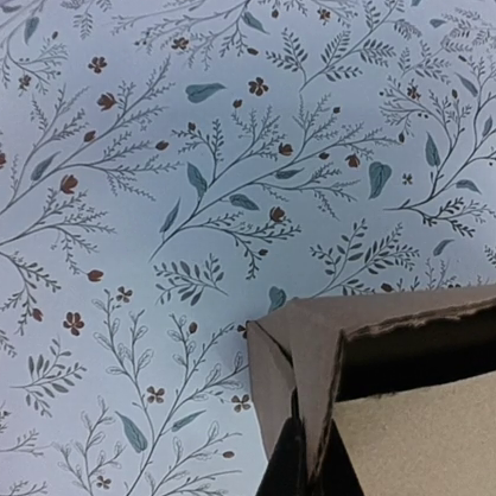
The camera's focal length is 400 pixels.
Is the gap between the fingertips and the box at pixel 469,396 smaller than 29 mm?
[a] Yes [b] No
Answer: b
